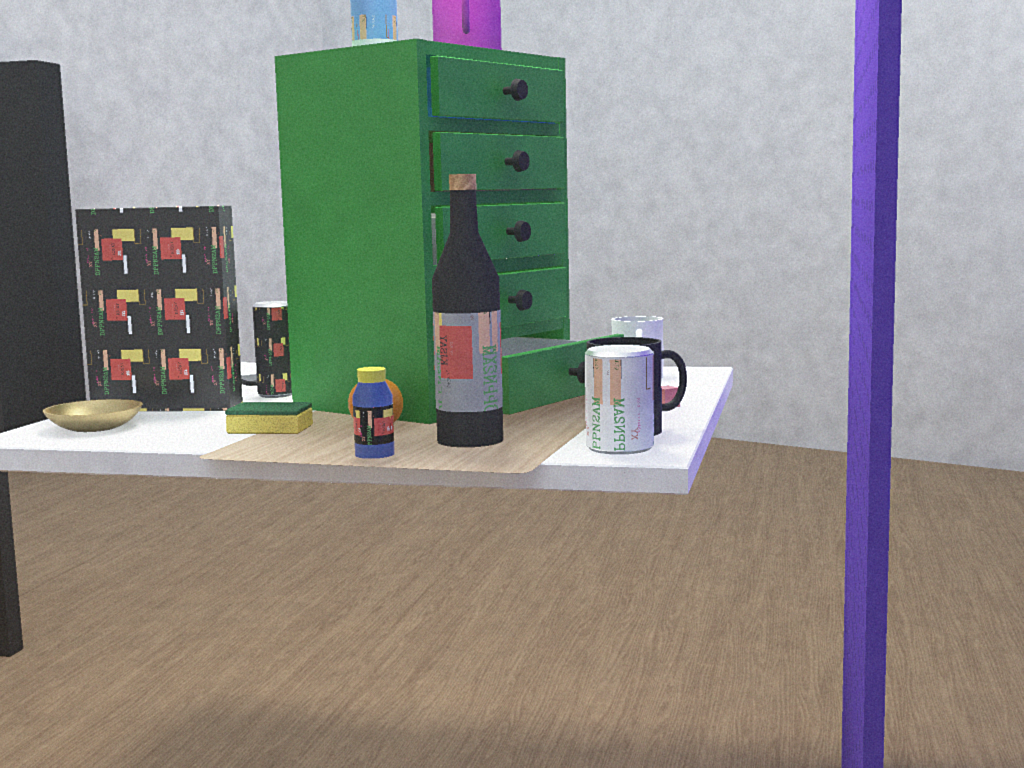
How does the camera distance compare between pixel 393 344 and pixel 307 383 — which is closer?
pixel 393 344

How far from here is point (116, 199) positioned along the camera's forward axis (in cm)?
473.5

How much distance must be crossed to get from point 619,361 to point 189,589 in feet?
6.421

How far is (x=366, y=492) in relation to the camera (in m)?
3.883

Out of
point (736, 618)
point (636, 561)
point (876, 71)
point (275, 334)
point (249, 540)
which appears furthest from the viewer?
point (249, 540)

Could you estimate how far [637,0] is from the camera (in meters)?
4.553

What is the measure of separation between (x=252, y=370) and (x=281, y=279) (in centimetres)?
349.6

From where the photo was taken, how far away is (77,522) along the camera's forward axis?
11.817 feet

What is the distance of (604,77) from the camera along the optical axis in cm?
468.2

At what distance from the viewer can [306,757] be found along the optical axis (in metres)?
2.051

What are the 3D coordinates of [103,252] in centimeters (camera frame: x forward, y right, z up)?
(162.4, -54.2, 17.4)

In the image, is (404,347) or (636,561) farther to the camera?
(636,561)

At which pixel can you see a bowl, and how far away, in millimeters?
(93, 420), 1485 millimeters

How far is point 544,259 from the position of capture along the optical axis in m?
1.681

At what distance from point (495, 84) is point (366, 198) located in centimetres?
21.9

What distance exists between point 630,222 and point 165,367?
325.1 cm

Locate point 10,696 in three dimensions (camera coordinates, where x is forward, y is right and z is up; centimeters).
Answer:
(233.6, -95.7, -59.6)

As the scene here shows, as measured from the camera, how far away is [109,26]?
4655mm

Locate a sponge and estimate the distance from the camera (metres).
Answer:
(269, 418), 1.467 metres
